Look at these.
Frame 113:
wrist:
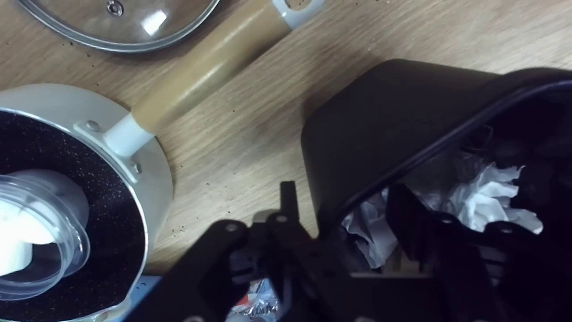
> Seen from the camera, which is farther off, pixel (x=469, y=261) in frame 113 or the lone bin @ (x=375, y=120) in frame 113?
My answer is the lone bin @ (x=375, y=120) in frame 113.
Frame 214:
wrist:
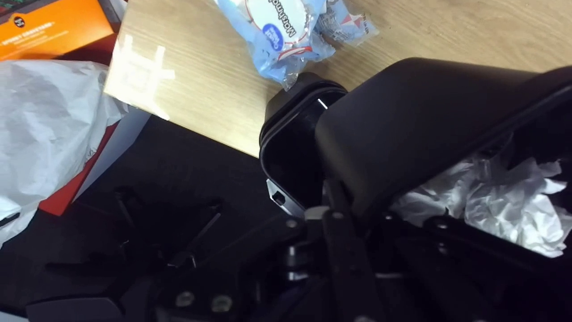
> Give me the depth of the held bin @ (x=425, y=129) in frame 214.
5.5 inches from the camera.
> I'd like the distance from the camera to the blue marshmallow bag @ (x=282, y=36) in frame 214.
Close to 16.9 inches.
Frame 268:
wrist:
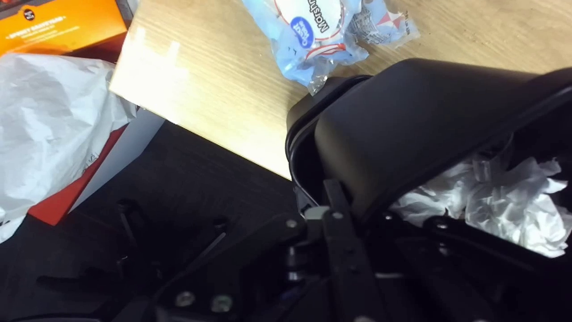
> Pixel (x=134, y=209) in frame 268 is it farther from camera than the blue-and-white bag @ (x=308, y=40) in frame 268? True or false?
true
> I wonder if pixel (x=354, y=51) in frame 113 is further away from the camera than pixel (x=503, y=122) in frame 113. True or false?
true
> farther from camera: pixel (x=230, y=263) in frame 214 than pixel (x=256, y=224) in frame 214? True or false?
false
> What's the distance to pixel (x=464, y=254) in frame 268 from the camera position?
I'd estimate 4.3 inches.
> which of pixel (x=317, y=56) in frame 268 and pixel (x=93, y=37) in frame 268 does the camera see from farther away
Farther: pixel (x=93, y=37) in frame 268
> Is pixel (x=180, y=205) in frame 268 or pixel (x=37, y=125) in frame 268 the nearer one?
Should be pixel (x=37, y=125) in frame 268.
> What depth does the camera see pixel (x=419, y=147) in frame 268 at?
Maybe 5.2 inches.
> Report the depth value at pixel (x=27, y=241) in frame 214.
61.1 inches.
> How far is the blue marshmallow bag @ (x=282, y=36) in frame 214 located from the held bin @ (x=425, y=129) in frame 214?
13.1 inches or so.
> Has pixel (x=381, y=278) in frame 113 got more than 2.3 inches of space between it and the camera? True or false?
true
